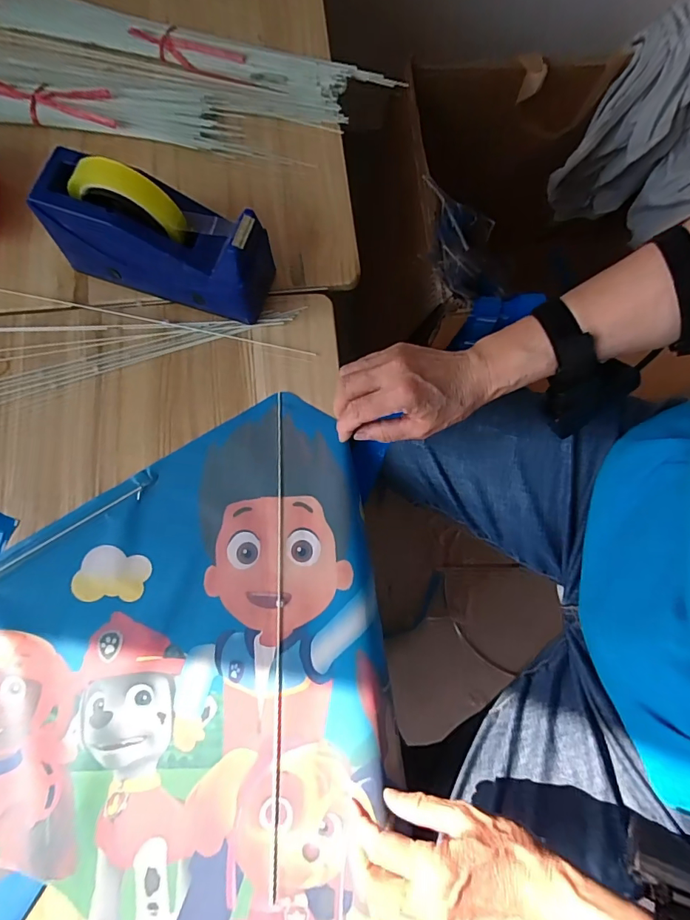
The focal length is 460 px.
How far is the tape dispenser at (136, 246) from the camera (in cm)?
42.8
